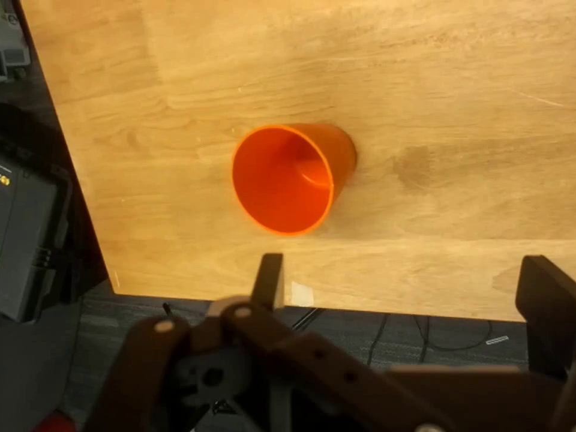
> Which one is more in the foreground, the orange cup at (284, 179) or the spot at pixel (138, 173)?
the orange cup at (284, 179)
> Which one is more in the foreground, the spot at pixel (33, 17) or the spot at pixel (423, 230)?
the spot at pixel (423, 230)
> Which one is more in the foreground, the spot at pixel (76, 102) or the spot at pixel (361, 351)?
the spot at pixel (76, 102)
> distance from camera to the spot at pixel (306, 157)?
373mm
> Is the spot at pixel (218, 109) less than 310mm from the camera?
no
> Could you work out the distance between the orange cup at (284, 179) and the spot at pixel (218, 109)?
93mm
